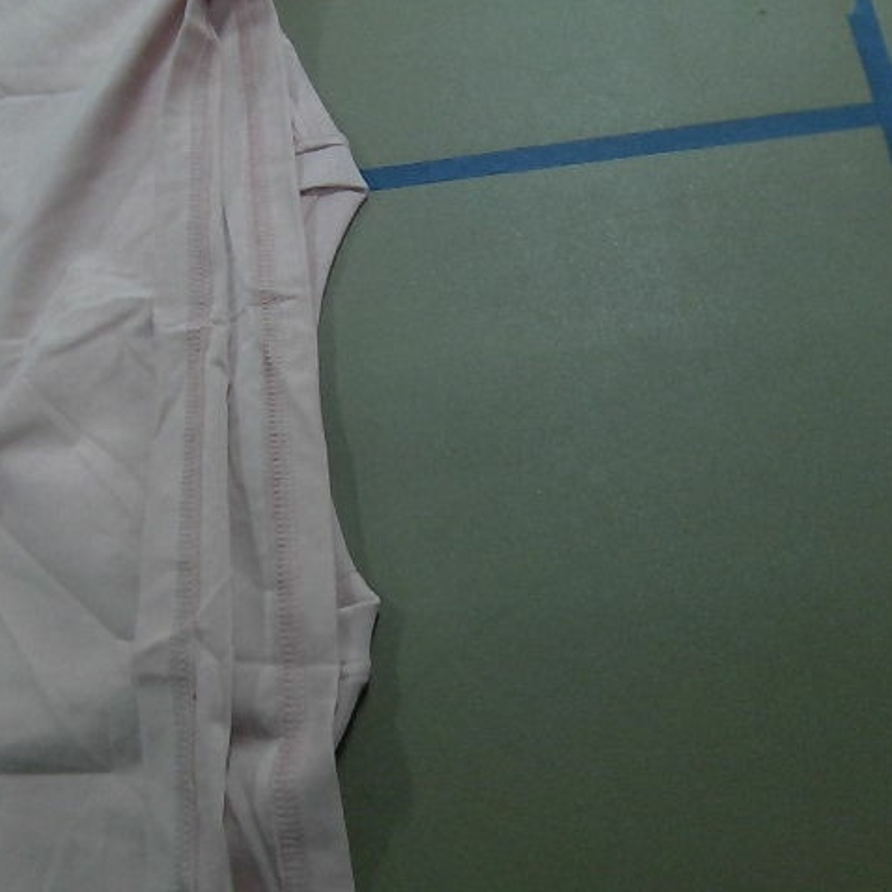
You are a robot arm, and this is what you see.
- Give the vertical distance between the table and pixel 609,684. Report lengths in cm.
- Its height is 0.0 centimeters.
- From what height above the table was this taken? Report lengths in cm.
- It's 26.2 centimeters up.
